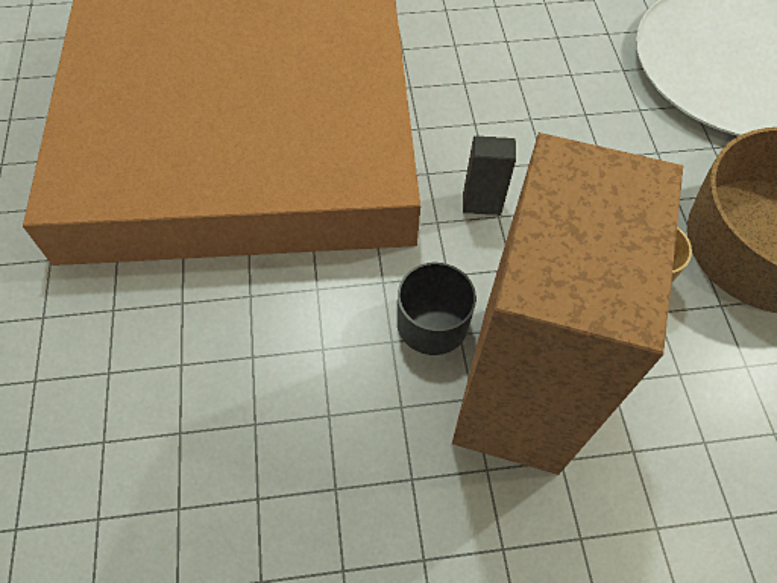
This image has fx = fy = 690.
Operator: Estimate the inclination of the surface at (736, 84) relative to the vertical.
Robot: 90 deg
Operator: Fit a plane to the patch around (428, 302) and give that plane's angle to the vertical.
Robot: 90 deg
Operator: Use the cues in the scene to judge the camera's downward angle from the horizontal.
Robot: 60 deg
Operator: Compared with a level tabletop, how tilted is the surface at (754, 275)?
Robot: 86 deg
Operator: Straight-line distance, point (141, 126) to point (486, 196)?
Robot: 229 millimetres
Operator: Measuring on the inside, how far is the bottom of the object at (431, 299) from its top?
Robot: 31 millimetres
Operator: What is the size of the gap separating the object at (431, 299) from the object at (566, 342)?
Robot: 7 millimetres
